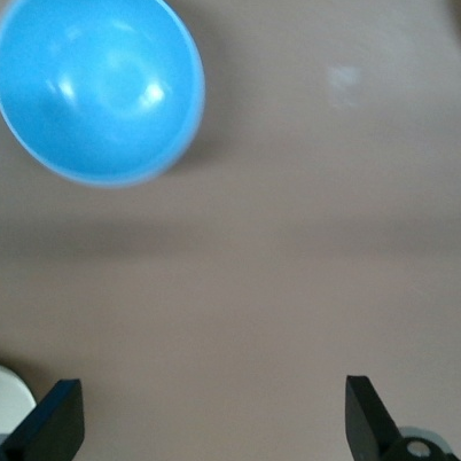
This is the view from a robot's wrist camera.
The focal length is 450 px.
[request] In the end effector frame, what up/down move lines me up with the bowl at (x=99, y=80)? [centimetres]
[reply] up 15.0 cm
[request] The bowl at (x=99, y=80): how far in front of the fingers, along the direction the hand points? [centimetres]
[reply] 18.4 cm
[request] Left or right: where is the bowl at (x=99, y=80) relative to the jaws?
[reply] left
